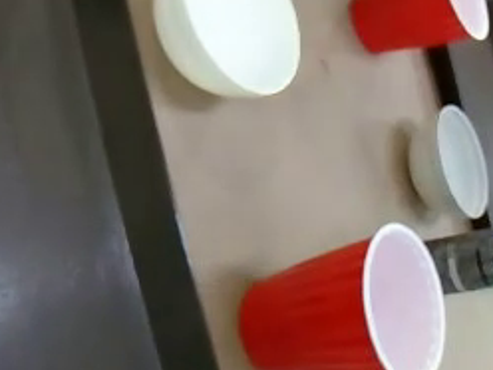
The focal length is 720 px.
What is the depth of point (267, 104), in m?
0.52
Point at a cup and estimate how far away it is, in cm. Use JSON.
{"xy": [358, 309], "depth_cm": 38.7}
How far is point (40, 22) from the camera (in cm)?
35.1
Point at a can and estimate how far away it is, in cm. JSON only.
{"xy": [478, 259], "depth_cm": 59.3}
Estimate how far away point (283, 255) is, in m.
0.51
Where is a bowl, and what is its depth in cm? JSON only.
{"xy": [225, 14], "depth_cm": 41.6}
